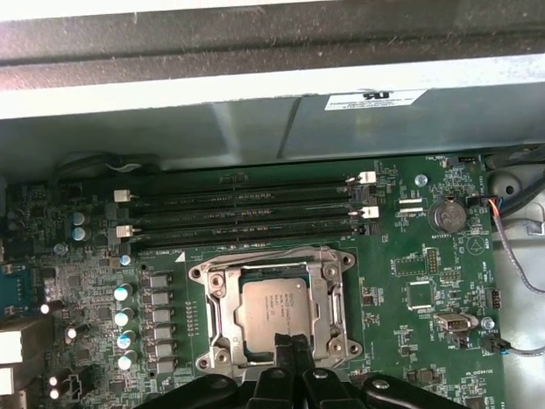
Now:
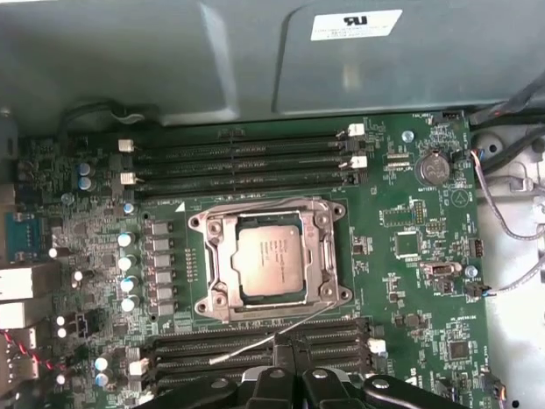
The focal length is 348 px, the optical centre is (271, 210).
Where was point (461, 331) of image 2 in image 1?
[477, 386]
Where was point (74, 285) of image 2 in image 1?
[67, 341]
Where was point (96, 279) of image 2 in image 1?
[91, 334]
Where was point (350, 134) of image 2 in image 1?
[361, 182]
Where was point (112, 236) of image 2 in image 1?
[108, 288]
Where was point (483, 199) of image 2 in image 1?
[499, 244]
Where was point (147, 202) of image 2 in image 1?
[145, 252]
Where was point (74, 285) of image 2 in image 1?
[68, 342]
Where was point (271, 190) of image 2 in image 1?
[276, 239]
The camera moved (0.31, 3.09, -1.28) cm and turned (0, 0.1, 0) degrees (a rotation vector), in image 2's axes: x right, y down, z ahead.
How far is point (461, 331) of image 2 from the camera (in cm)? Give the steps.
In image 1: (477, 386)
Lens distortion: small
Corrected for the turn = (477, 386) rotated by (0, -0.1, 0) degrees = (476, 386)
Parallax in y = 386 - 331 = 55 px
Pixels from centre = 386 - 210 = 176 px
Depth = (focal length × move down - pixels from centre × move ahead) / parallax = (348 × 3.09 - 176 × (-1.28)) / 55 = (1075.32 - (-225.28)) / 55 = 1300.6 / 55 = 23.6 cm
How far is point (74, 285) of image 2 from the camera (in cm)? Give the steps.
In image 1: (67, 341)
Lens distortion: small
Corrected for the turn = (67, 341) rotated by (0, -0.1, 0) degrees = (66, 341)
Parallax in y = 341 - 285 = 56 px
Pixels from centre = 341 - 210 = 131 px
Depth = (focal length × move down - pixels from centre × move ahead) / parallax = (348 × 3.09 - 131 × (-1.28)) / 56 = (1075.32 - (-167.68)) / 56 = 1243 / 56 = 22.2 cm
